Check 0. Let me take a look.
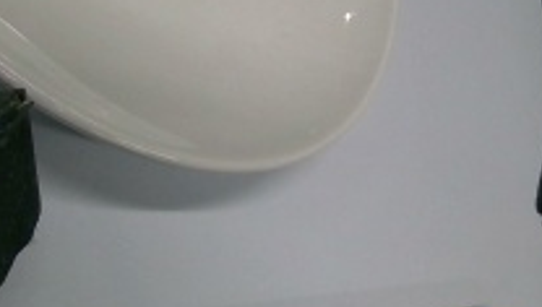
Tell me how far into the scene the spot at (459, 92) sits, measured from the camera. Roughly 0.289 meters.
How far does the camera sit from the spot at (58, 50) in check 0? The camera is 0.119 meters from the spot at (58, 50) in check 0.
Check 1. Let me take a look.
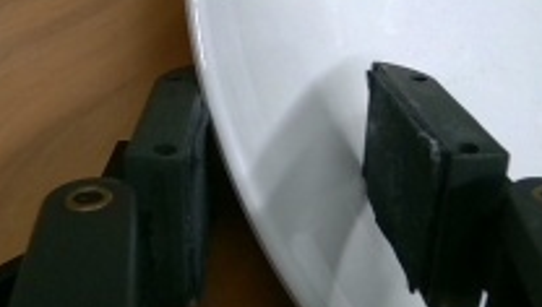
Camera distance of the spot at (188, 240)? Approximately 0.078 meters.
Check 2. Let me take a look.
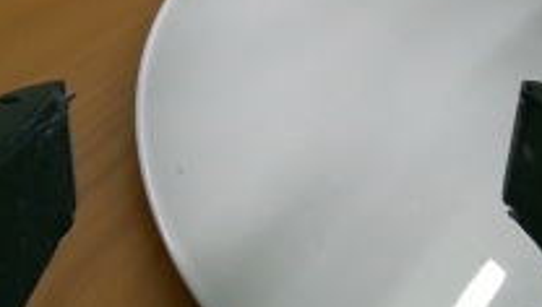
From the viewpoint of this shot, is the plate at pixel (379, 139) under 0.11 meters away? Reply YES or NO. NO
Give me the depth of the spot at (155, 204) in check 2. About 0.161 meters.
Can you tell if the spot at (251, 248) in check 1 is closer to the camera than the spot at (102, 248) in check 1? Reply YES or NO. NO
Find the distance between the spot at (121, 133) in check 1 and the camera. That's 0.108 meters.
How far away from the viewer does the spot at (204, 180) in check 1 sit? Around 0.086 meters.
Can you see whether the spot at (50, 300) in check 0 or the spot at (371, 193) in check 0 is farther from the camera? The spot at (371, 193) in check 0 is the farther one.
